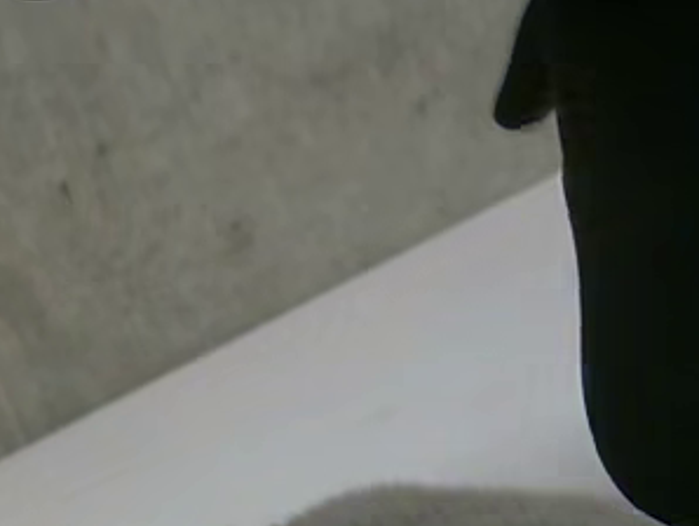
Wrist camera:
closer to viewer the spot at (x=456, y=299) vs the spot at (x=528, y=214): spot at (x=456, y=299)
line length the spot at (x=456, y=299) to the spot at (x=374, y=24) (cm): 27
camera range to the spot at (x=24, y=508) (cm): 50
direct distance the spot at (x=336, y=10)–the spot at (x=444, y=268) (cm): 23
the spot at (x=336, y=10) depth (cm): 75
